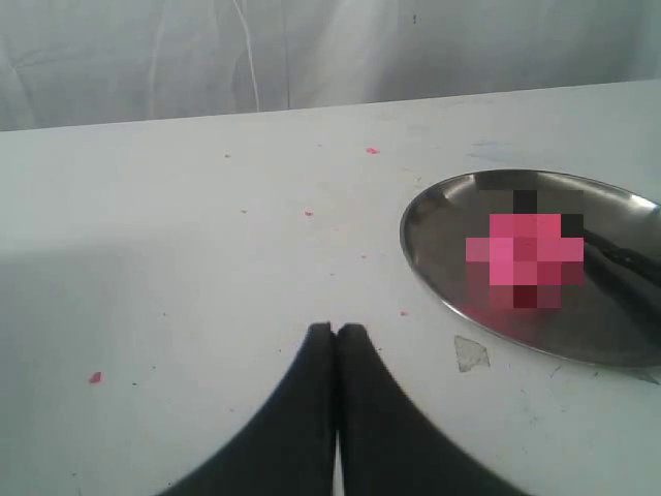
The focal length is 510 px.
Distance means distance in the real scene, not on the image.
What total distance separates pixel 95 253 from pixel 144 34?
397 mm

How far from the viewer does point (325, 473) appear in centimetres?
6.3

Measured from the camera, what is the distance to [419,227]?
1.495ft

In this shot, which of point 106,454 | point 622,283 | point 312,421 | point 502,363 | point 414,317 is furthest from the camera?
point 622,283

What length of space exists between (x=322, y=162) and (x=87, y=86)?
0.384 metres

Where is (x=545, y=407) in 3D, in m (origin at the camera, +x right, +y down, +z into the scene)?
(0.130, 0.110, 0.309)

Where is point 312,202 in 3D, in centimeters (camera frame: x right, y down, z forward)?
(-1.7, -2.3, 50.4)

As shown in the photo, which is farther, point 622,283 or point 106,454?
point 622,283

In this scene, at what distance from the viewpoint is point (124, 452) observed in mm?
287

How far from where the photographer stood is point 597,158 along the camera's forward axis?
0.592 meters

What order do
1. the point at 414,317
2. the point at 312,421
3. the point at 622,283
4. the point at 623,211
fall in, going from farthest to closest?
1. the point at 623,211
2. the point at 622,283
3. the point at 414,317
4. the point at 312,421

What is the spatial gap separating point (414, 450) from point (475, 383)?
27.6 centimetres

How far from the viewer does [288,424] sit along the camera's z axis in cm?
7.6

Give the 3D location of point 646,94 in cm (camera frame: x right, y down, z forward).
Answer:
(47.9, -19.8, 77.8)

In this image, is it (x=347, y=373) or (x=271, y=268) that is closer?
(x=347, y=373)

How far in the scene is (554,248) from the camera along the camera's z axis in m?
0.391

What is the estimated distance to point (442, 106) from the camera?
0.728 metres

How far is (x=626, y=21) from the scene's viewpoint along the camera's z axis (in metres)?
0.820

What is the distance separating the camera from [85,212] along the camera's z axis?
19.31 inches

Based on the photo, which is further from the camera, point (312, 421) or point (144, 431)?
point (144, 431)

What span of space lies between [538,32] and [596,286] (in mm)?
547

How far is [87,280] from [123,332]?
0.240 feet
